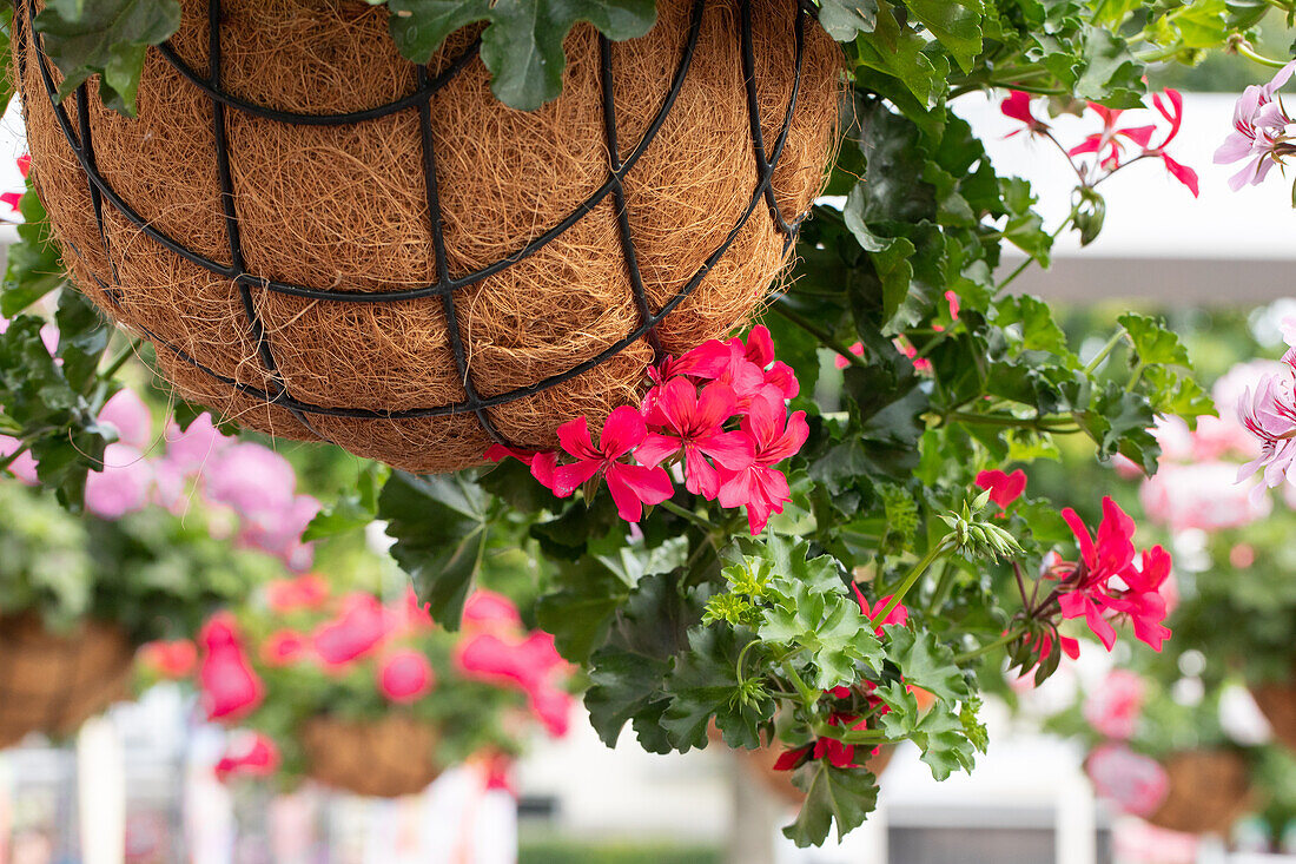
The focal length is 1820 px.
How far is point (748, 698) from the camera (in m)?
0.72
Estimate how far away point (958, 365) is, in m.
0.81
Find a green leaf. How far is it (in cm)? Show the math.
Position in the image: (437, 536)
Edges: (424, 477), (456, 628)
Size in pixels = sqrt((456 - 424)**2 + (628 - 477)**2) = 154 px
Actual size ~ 7.0 cm
Depth = focal length * actual size / size in pixels = 1820 * 7.0 / 154 = 82.7 cm
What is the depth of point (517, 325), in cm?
71.5
